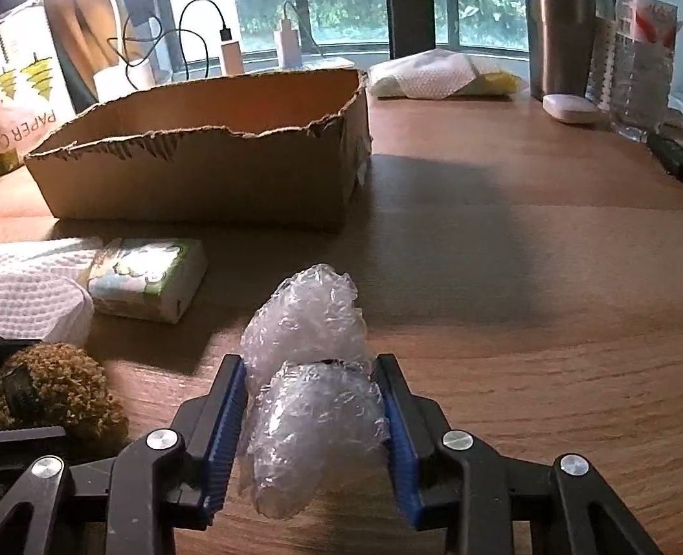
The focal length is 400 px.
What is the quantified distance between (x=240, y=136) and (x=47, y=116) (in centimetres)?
41.7

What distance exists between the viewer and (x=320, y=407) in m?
0.090

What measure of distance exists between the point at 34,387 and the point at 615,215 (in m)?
0.335

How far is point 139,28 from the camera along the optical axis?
46.3 cm

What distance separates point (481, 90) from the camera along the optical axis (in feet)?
1.318

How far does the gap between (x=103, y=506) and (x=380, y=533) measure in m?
0.087

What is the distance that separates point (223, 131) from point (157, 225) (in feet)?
0.325

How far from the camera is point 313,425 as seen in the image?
0.086m

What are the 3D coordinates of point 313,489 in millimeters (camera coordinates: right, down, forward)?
(-6, 48, 80)

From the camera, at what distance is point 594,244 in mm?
205

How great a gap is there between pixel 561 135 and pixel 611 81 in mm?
134

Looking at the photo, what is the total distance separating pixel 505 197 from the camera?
249mm

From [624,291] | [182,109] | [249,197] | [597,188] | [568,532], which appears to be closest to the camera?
[568,532]

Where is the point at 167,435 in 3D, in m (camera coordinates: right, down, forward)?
(-0.037, 0.035, 0.077)

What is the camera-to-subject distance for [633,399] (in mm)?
131

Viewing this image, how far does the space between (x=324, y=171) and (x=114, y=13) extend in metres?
0.487

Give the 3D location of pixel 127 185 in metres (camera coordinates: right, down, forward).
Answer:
(-0.140, -0.060, 0.232)

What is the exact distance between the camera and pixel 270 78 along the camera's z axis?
289 mm

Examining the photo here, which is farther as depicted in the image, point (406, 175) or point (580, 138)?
point (580, 138)

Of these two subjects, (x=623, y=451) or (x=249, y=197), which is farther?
(x=249, y=197)

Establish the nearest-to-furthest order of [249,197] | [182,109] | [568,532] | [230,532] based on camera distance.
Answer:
[568,532] → [230,532] → [249,197] → [182,109]

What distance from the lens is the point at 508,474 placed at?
7.3 cm

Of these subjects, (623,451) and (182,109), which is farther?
(182,109)
